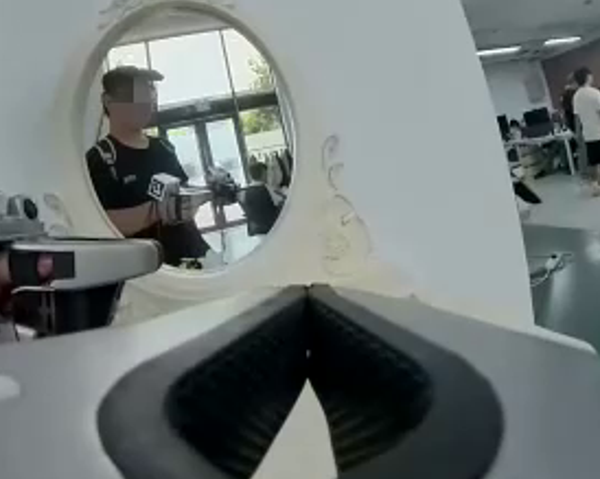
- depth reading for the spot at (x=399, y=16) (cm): 68.6
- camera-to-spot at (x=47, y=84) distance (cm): 51.4
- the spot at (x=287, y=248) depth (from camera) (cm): 69.7
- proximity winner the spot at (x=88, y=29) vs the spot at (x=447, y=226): spot at (x=88, y=29)
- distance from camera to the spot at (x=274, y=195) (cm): 71.1
